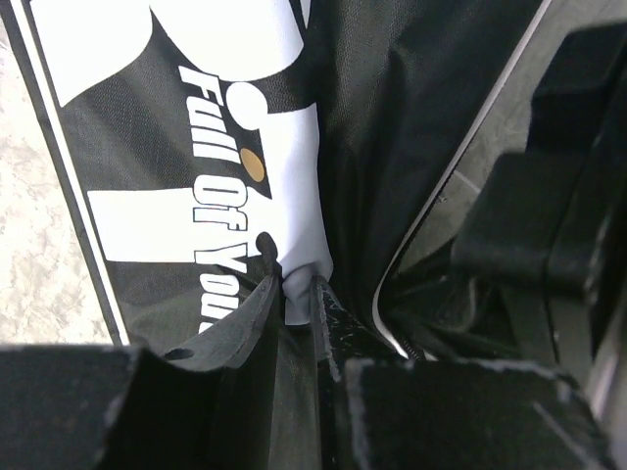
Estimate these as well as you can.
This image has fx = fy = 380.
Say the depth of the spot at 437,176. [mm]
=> The spot at 437,176 sits about 136 mm away.
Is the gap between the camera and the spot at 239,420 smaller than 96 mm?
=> yes
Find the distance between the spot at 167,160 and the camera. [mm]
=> I'd estimate 137 mm.
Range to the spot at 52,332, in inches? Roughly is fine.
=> Somewhere near 7 in.
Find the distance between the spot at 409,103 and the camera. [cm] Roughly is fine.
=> It's roughly 13 cm from the lens.
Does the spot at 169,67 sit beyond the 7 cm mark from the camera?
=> yes
